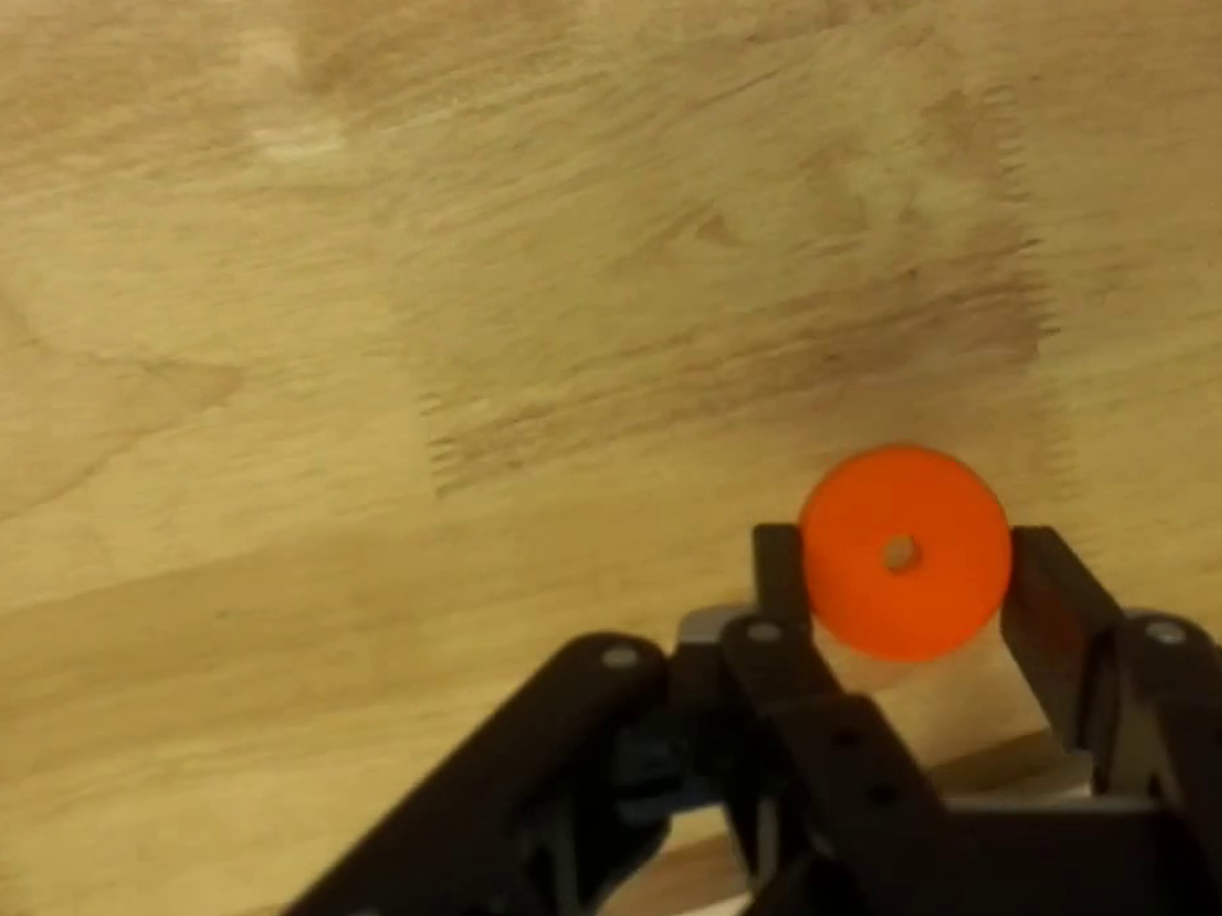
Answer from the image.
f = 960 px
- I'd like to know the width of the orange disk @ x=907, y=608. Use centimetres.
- Approximately 3.4 cm.
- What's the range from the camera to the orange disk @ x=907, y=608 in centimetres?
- Approximately 15.6 cm.
